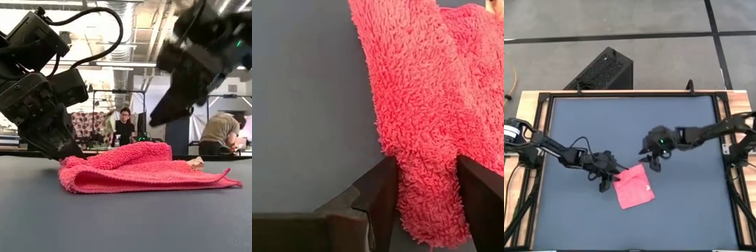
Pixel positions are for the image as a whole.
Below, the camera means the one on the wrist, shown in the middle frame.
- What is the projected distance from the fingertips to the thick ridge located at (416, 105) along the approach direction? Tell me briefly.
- It's 6 millimeters.
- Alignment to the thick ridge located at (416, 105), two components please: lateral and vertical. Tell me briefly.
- 4 millimeters to the left and 30 millimeters up should do it.
